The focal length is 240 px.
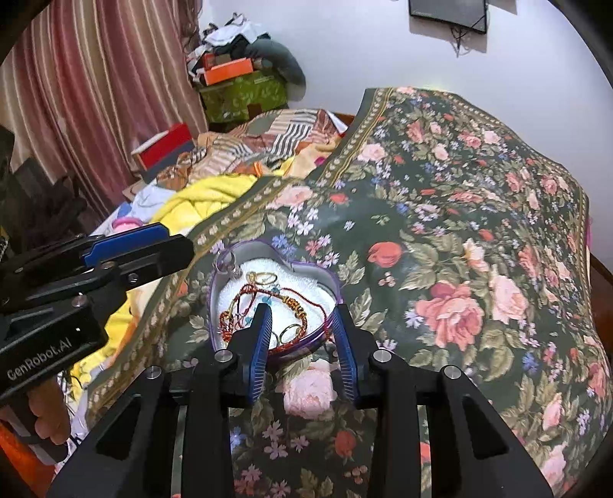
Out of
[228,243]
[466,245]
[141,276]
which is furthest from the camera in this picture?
[228,243]

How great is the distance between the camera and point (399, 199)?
367mm

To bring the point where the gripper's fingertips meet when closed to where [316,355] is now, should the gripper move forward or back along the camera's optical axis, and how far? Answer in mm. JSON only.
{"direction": "forward", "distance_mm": 41}

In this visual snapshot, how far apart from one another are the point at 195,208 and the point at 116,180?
4.373 feet

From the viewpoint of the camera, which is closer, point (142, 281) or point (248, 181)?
point (142, 281)

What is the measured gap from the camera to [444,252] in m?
0.18

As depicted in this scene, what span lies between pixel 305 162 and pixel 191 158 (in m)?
0.47

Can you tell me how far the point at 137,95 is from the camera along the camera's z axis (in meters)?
1.03

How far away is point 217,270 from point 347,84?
1490mm

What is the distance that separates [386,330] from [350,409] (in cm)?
6.6

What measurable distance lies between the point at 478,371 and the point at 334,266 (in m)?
0.15

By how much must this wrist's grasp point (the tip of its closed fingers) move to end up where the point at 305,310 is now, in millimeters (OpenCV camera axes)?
(4, 5, 39)

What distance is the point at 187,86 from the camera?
3.918 ft

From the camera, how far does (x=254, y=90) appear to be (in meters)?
1.18

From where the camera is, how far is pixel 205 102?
4.262ft

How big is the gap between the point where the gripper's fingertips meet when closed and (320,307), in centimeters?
4.3

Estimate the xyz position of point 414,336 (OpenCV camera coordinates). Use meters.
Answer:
(0.085, 0.061, 0.151)

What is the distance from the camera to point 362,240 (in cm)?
21.4

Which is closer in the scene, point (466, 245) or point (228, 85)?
point (466, 245)

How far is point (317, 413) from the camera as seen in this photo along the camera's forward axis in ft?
0.46

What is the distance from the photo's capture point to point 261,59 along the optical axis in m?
1.06

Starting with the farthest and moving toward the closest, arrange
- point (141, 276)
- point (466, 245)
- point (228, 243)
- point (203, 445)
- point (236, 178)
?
point (236, 178)
point (228, 243)
point (466, 245)
point (141, 276)
point (203, 445)

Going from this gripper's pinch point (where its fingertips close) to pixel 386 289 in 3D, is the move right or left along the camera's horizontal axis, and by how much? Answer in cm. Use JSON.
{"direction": "right", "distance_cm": 6.9}

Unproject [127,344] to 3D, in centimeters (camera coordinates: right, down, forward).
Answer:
(-22.1, 11.8, 23.0)

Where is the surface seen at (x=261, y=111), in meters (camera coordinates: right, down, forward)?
(-0.182, -0.705, 1.020)

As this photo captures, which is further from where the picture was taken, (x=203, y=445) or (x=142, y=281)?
(x=142, y=281)

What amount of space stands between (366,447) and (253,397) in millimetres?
126
